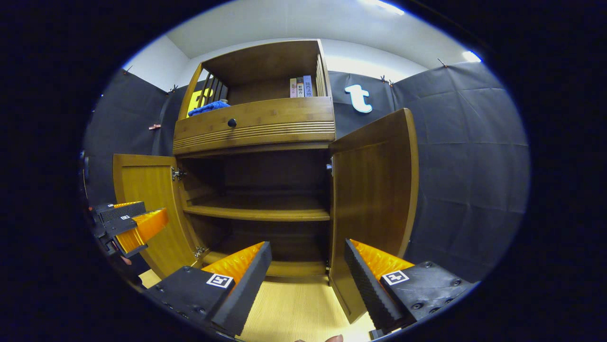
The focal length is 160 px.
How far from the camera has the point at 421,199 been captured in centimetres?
81.9

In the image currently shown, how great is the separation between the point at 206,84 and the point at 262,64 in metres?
0.324

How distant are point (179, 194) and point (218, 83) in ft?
2.389

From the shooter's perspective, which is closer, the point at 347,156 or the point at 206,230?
the point at 347,156

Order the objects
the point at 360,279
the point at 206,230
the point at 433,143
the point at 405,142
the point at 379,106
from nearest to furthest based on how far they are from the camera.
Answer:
the point at 360,279
the point at 405,142
the point at 206,230
the point at 433,143
the point at 379,106

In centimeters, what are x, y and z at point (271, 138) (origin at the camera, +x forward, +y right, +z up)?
(39.9, -9.2, 11.3)

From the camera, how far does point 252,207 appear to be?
52.7cm

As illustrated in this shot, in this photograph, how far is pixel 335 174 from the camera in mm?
381

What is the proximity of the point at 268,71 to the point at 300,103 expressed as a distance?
0.558m

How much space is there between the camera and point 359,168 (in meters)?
0.242

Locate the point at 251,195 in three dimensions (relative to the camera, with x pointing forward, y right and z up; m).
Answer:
(0.717, -0.263, -0.119)

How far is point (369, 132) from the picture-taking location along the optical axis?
191mm

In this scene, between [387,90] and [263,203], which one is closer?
[263,203]

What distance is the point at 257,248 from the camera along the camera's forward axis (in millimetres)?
128

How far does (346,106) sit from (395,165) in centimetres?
103.9

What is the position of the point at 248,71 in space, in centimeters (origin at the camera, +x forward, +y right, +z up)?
(63.9, -32.0, 67.3)

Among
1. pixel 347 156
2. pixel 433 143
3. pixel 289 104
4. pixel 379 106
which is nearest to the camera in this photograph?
pixel 347 156

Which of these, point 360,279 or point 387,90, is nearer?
point 360,279

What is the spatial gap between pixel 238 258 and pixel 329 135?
38.3cm

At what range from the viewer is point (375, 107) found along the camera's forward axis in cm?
102.7

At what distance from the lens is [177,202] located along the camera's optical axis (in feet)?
1.345

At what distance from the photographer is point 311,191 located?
825 millimetres

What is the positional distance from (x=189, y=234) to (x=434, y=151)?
1429mm
